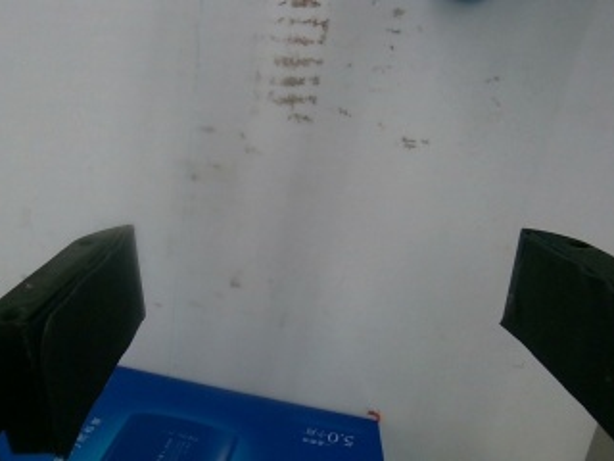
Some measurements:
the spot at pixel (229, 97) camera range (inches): 10.0
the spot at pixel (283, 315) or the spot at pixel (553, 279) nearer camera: spot at pixel (553, 279)
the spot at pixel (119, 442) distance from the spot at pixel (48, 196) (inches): 6.5
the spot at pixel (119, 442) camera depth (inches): 9.2
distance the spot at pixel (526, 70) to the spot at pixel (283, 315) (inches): 8.3
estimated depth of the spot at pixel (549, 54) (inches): 9.6
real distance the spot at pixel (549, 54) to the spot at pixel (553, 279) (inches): 8.5
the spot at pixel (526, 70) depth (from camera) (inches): 9.7
